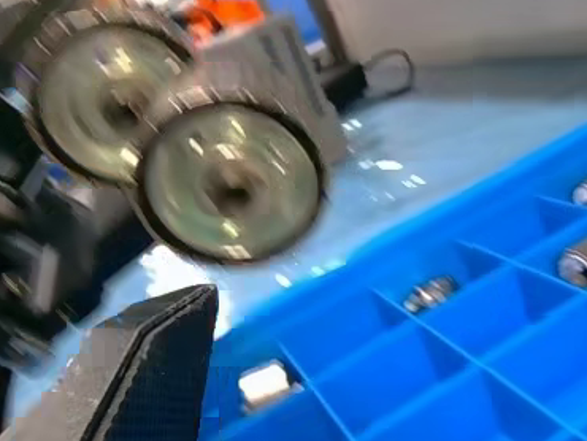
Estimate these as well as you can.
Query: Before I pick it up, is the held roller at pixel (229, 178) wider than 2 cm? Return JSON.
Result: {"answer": true}
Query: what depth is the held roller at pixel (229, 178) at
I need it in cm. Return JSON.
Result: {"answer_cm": 11.7}
